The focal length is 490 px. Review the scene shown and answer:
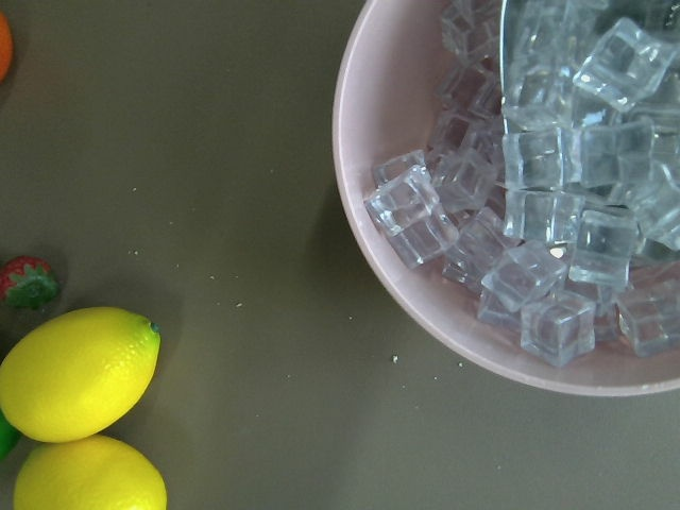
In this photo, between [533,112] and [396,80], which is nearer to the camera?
[533,112]

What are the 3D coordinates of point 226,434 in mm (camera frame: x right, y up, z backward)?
(-71, -112, -304)

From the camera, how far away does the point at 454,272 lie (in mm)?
248

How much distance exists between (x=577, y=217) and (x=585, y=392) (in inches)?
2.66

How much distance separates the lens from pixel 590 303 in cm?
20.2

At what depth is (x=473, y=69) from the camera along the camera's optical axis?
243mm

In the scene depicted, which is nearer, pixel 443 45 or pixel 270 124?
pixel 443 45

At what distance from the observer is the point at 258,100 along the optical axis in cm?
29.8

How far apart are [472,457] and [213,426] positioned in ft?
0.52

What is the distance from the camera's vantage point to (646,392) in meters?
0.18

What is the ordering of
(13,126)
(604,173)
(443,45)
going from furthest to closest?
(13,126) → (443,45) → (604,173)

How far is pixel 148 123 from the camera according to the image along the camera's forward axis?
308 mm

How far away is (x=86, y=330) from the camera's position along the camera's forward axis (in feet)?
0.86

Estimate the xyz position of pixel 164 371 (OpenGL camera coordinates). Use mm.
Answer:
(-111, -74, -308)

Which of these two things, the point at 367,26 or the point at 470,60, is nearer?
the point at 367,26

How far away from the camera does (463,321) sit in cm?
22.5

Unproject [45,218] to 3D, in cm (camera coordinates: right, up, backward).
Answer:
(-19.1, 2.3, -31.7)

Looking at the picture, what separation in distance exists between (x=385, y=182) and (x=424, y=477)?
17.8 centimetres

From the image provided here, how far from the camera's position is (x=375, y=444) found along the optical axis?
292 mm

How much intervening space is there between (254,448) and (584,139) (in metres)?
0.25

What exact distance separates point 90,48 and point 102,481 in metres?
0.26

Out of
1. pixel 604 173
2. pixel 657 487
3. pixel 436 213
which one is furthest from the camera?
pixel 657 487
